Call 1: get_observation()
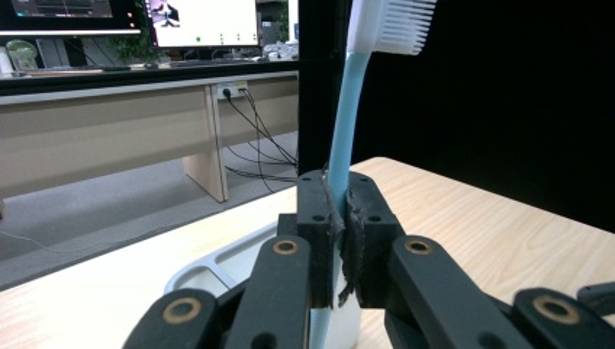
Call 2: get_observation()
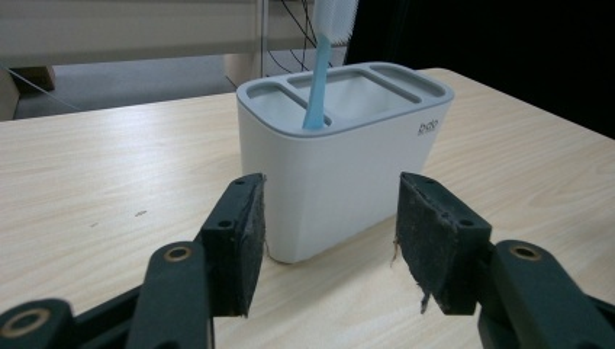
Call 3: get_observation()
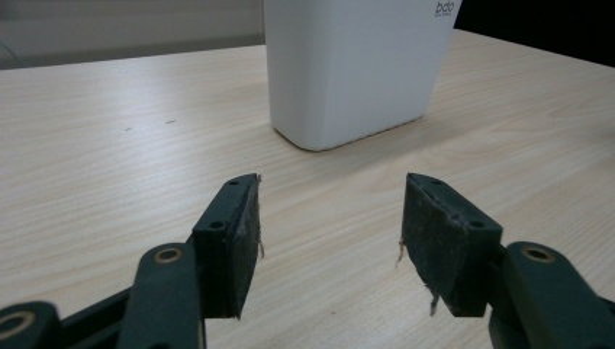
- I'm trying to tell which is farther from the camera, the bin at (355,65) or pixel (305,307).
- The bin at (355,65).
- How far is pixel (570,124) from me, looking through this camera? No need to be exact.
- 0.3 m from the camera.
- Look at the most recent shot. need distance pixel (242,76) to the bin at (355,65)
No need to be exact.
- They're about 0.2 m apart.
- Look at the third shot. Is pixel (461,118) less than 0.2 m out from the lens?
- No.
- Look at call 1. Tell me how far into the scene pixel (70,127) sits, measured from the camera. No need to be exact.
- The camera is 1.2 m from pixel (70,127).
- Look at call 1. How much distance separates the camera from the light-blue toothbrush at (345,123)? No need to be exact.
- The depth is 0.1 m.
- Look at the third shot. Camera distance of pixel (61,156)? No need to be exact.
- Maybe 0.2 m.
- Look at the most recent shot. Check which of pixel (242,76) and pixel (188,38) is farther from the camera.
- Probably pixel (188,38).
